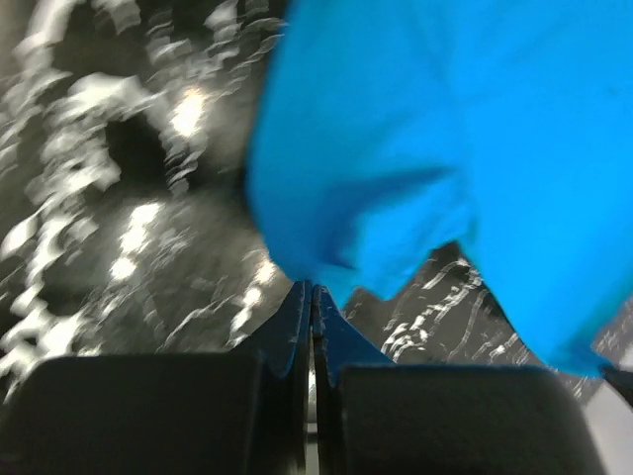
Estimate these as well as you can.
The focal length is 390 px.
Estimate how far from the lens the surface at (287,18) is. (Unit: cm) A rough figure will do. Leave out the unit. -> 17
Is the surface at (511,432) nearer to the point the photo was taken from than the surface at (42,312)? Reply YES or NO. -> YES
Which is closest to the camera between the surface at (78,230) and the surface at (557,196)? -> surface at (78,230)
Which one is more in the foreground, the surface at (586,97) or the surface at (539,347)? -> surface at (586,97)
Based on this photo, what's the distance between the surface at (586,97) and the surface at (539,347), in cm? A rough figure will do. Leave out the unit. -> 30
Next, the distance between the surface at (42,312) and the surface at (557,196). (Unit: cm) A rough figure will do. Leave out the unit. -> 37
